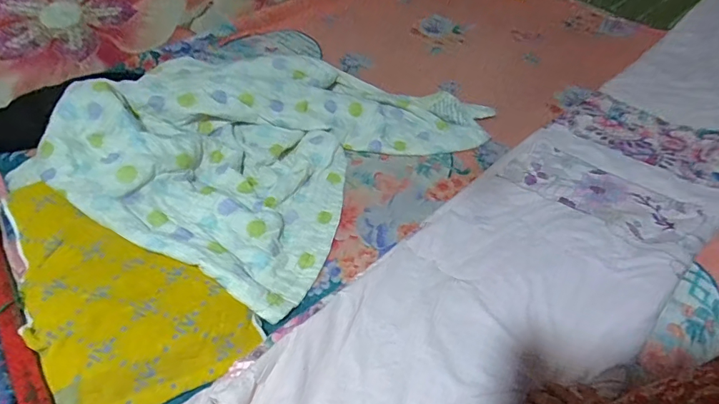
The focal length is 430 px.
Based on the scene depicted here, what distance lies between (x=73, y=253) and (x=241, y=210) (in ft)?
0.983

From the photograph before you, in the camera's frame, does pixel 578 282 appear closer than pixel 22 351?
No

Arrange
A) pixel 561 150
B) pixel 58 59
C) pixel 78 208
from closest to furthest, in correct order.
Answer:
pixel 78 208 → pixel 561 150 → pixel 58 59

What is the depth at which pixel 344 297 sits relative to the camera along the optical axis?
719 mm

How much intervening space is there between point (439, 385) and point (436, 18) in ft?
4.338

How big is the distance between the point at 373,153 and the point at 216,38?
0.796m

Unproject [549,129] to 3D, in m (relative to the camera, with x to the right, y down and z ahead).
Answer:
(0.465, -0.177, 1.060)

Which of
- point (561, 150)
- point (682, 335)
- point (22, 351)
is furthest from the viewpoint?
point (561, 150)

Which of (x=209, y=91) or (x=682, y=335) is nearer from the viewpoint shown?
(x=682, y=335)

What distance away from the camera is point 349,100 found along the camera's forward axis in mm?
1175

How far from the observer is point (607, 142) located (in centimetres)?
101.9

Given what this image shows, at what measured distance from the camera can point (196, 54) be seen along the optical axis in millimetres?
1492

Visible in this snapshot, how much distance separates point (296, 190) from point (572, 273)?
598mm

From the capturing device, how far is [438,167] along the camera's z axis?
1057 mm

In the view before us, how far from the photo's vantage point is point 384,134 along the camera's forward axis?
1.124 metres

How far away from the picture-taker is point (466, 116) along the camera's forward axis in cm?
116.2

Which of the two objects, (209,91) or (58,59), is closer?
(209,91)

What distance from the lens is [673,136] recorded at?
3.384 feet

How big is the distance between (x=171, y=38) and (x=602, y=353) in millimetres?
1469

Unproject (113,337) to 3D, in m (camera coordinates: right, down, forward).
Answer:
(-0.352, 0.195, 0.624)

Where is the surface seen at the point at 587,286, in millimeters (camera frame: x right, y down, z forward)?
(380, 141, 723)

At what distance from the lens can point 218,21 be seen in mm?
1502

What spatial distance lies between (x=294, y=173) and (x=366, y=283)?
1.235 ft
